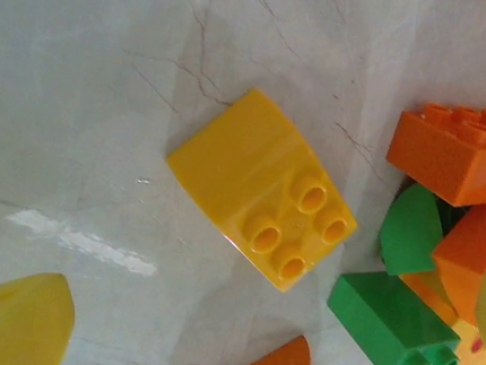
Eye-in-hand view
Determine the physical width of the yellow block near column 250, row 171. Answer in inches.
1.2 inches

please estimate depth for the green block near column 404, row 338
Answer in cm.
15.1 centimeters

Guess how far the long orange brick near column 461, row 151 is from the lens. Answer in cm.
13.3 centimeters

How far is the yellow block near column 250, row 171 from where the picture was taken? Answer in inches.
4.5 inches

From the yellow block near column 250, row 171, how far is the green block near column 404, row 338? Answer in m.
0.088 meters

